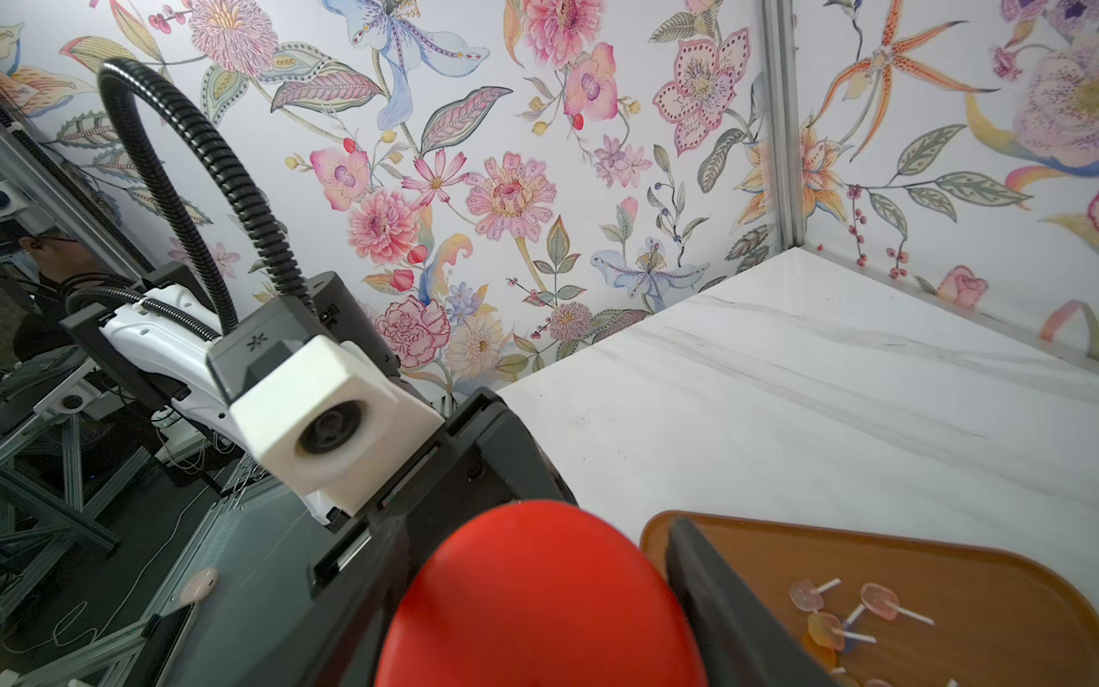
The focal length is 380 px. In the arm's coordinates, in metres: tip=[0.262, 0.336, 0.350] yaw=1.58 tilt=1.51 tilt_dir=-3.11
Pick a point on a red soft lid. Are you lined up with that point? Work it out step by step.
Red soft lid: at (536, 594)
Spot straight below the gripper: (539, 548)
Offset right in the image ≈ 0.006 m
Offset up in the image ≈ -0.019 m
Image right, in the arm's axes = (cos(yaw), sin(yaw)) = (cos(1.58), sin(1.58)) = (-0.009, 1.000)
Image up, in the arm's axes = (-sin(yaw), cos(yaw)) = (-1.000, -0.009)
Move = offset right × image right + offset up × image up = 0.006 × (-0.009, 1.000) + (-0.019) × (-1.000, -0.009) = (0.019, 0.006) m
Target = tip + move = (0.262, 0.336) + (0.019, 0.006) = (0.281, 0.342) m
Length of the move = √(0.019² + 0.006²) = 0.01992 m
Lined up (within 0.02 m)? 0.01992 < 0.02, so yes
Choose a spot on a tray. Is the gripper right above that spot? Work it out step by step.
Tray: at (980, 571)
Spot straight below the gripper: (539, 548)
Offset right in the image ≈ 0.241 m
Offset up in the image ≈ 0.116 m (measured in the arm's xy plane; from this camera angle, the point appears below the landing spot)
Image right, in the arm's axes = (cos(yaw), sin(yaw)) = (cos(1.58), sin(1.58)) = (-0.009, 1.000)
Image up, in the arm's axes = (-sin(yaw), cos(yaw)) = (-1.000, -0.009)
Move = offset right × image right + offset up × image up = 0.241 × (-0.009, 1.000) + 0.116 × (-1.000, -0.009) = (-0.118, 0.240) m
Target = tip + move = (0.262, 0.336) + (-0.118, 0.240) = (0.144, 0.576) m
Length of the move = √((-0.118)² + 0.240²) = 0.267 m
Lined up (within 0.02 m)? 0.267 ≥ 0.02, so no
